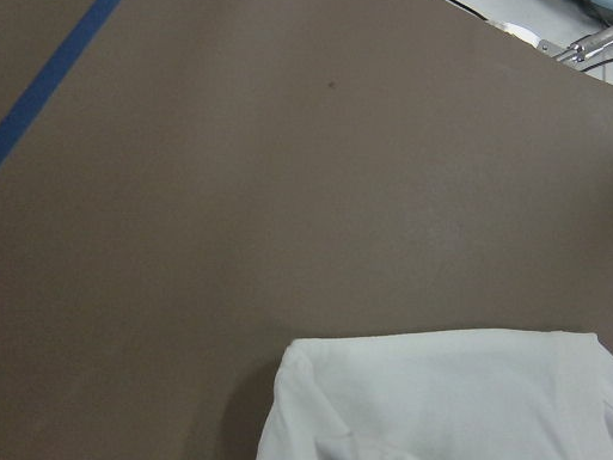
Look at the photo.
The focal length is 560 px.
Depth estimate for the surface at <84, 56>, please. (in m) Approximately 0.263 meters.
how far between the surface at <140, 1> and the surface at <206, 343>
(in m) It's about 0.179 meters.
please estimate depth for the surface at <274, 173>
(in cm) Close to 27.0 centimeters.
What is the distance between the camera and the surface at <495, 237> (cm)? Approximately 29.9 centimeters.
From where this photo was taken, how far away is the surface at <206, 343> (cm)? 22.7 centimeters.
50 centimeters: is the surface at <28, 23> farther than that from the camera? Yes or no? no
